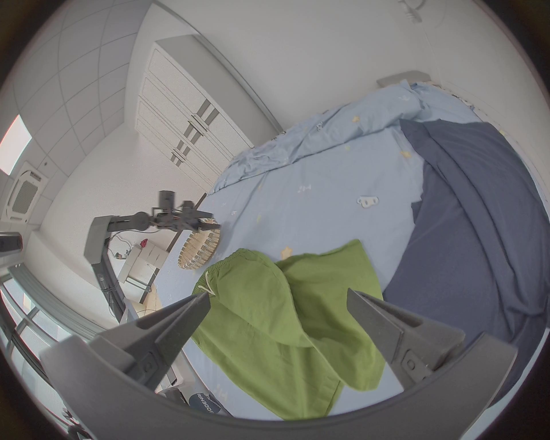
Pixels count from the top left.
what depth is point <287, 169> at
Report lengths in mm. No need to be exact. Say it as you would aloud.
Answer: Six hundred seventy millimetres
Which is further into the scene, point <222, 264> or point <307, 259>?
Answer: Point <222, 264>
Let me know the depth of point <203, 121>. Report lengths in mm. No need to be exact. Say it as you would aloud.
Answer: One thousand two hundred forty-four millimetres
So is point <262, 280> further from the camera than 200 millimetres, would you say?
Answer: Yep
